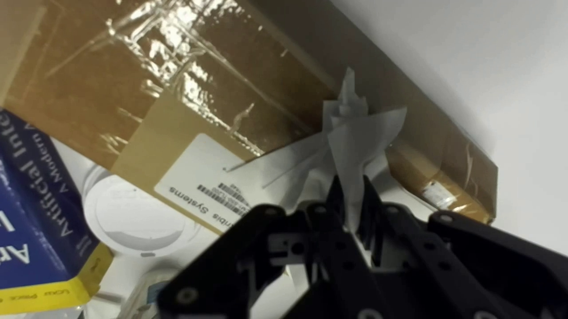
> Which is the more faraway one, point x=270, y=199 or the tissue @ x=355, y=146?
Point x=270, y=199
> From this vantage point, how far off is point x=237, y=69? (in m) No need to be exact.
0.14 metres
> What's the straight distance from point x=369, y=283 over to the tissue @ x=355, y=146? (in m) No need to be exact.
0.08 metres
> Which one is closer up, point x=289, y=241 or point x=369, y=283?
Point x=369, y=283
